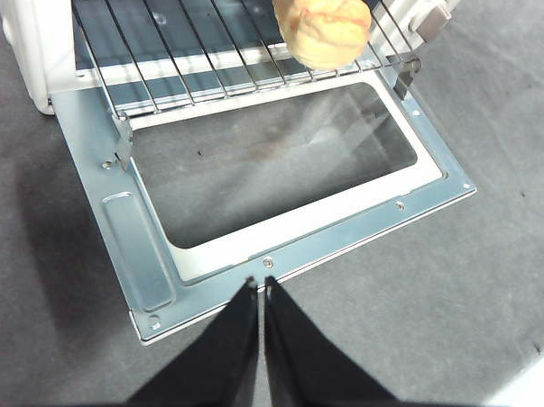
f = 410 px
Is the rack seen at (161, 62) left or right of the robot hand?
left
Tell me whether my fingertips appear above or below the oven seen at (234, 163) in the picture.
Below.
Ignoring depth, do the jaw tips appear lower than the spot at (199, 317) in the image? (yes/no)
No.
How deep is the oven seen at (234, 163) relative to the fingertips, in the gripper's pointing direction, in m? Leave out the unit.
0.202
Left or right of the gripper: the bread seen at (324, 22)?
right
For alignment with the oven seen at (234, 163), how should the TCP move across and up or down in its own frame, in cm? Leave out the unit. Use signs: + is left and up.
(2.3, -2.3)
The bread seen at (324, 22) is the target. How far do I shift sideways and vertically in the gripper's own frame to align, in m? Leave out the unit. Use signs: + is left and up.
(-0.042, 0.082)
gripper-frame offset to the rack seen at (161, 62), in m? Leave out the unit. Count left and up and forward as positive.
(0.069, 0.056, 0.181)
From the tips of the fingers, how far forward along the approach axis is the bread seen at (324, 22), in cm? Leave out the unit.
18.7
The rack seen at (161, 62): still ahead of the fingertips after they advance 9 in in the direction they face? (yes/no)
No.
